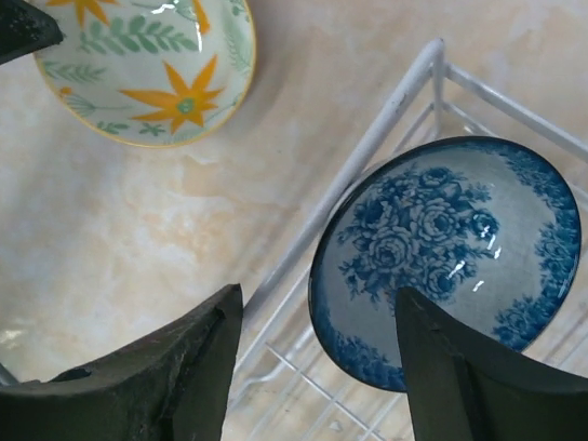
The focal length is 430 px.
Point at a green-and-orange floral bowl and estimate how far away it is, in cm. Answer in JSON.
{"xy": [151, 66], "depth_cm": 28.2}
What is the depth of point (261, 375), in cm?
30.6
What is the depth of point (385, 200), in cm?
19.9
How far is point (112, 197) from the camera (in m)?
0.330
